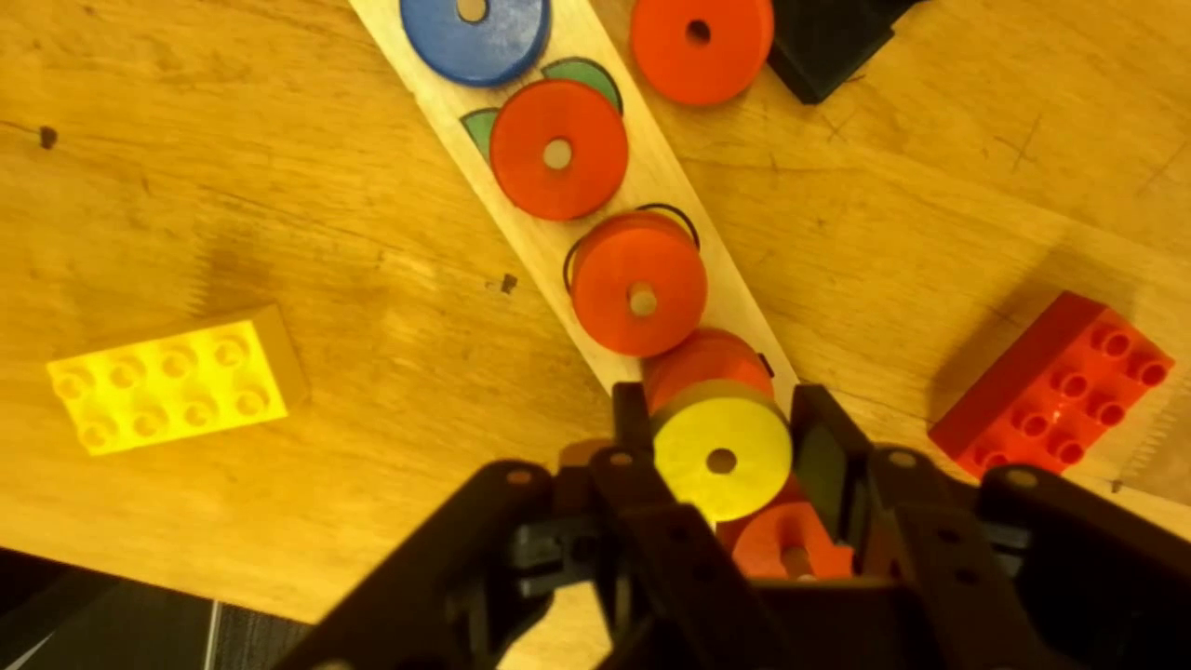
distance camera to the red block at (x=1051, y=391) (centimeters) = 21
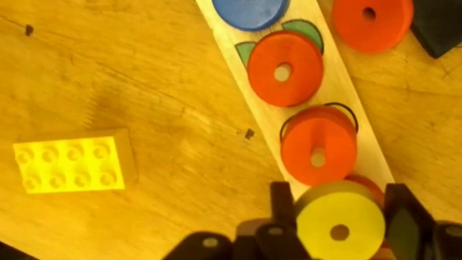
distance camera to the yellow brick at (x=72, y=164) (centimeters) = 25
